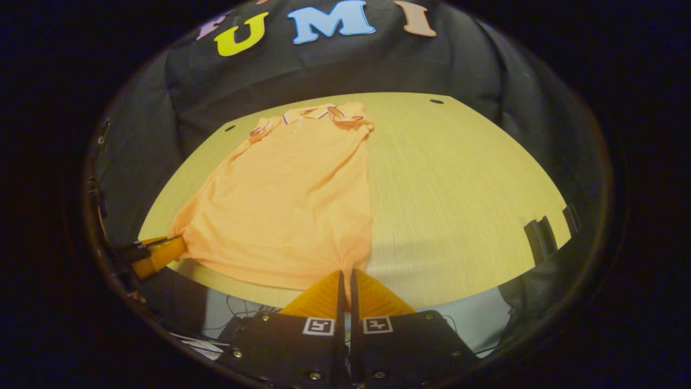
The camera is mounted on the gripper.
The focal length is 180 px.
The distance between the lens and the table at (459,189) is 0.214 meters.
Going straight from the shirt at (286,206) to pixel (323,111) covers 0.375 meters.
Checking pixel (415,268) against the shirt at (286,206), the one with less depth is pixel (415,268).
